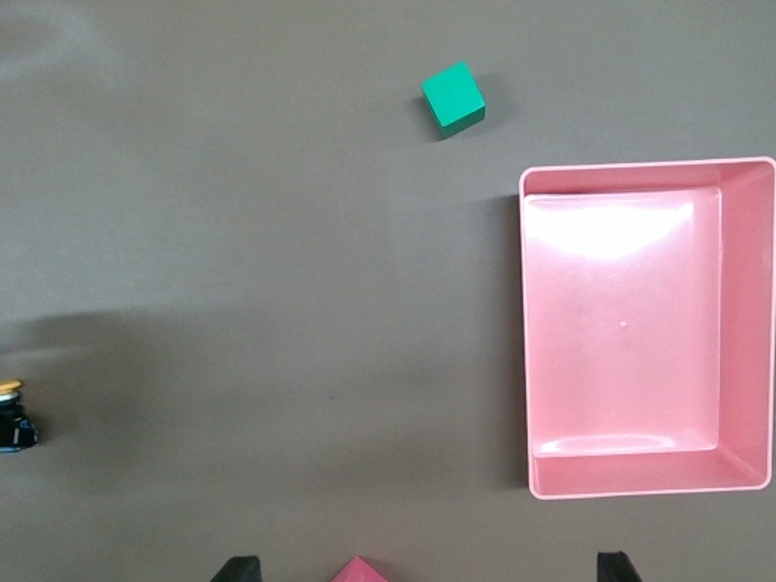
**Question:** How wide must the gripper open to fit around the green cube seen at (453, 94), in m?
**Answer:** 0.05m.

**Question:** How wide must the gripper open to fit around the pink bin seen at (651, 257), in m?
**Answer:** 0.25m.

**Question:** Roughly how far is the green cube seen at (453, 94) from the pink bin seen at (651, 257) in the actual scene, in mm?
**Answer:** 273mm.

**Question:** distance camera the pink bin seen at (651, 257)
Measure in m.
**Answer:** 0.63m.

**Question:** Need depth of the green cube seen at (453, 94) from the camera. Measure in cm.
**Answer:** 56cm.

